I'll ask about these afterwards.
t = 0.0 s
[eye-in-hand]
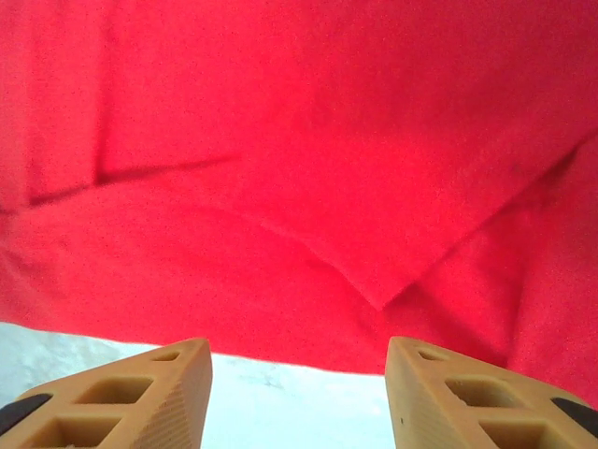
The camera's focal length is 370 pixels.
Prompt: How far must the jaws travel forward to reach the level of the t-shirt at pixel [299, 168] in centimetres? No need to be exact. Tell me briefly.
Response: 11 centimeters from the fingertips.

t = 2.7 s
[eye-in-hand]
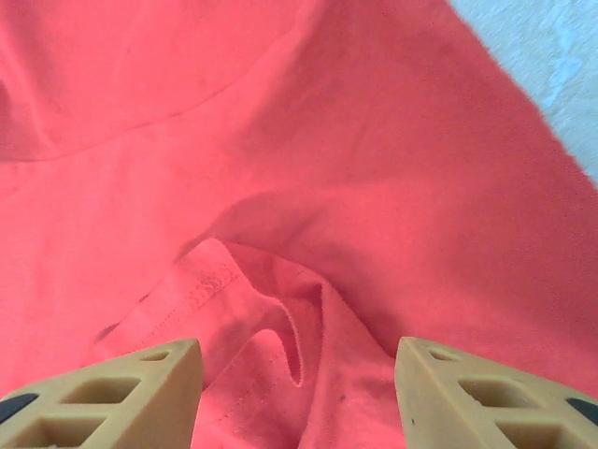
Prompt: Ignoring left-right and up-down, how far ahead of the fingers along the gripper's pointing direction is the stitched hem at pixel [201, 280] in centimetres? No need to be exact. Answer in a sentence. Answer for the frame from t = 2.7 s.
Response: It's 5 centimeters.

